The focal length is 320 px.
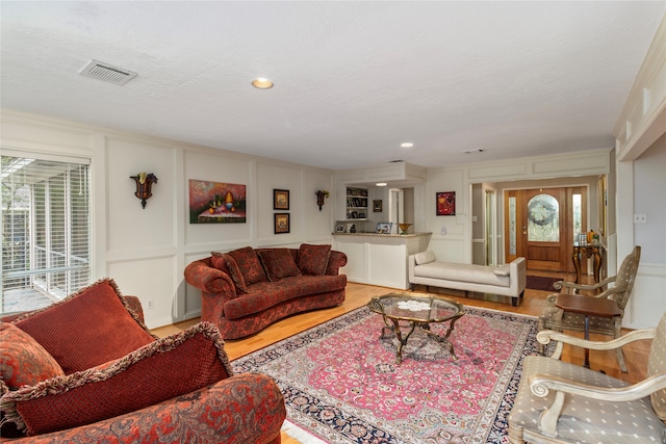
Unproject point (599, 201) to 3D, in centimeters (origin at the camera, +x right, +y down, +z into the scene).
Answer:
(526, -41, 626)

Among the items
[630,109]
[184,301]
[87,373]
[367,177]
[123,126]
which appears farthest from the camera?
[367,177]

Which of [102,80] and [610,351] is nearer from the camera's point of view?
[102,80]

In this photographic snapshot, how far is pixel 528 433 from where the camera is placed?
1354mm

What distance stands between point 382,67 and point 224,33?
3.06 feet

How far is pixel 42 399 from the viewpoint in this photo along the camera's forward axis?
79cm

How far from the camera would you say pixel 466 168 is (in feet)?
18.6

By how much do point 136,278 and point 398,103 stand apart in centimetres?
334

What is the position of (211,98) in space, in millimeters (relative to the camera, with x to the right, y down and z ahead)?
(-950, -971, 2492)

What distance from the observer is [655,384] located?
1.21m

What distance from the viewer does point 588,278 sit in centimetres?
664

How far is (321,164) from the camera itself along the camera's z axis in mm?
5730

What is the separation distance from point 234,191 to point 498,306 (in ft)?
13.4

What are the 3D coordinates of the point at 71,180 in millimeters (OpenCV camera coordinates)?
(-2605, -414, 3164)

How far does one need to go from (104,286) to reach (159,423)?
4.44 ft

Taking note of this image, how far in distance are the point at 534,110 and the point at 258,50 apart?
2.44 metres

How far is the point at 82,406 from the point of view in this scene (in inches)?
32.8

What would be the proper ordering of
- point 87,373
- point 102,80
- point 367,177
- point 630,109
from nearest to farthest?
1. point 87,373
2. point 102,80
3. point 630,109
4. point 367,177

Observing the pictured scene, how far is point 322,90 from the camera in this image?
235 centimetres

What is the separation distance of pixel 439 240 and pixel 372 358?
3766 millimetres

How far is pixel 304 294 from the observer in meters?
4.13

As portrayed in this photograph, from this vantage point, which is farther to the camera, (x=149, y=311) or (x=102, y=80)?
(x=149, y=311)
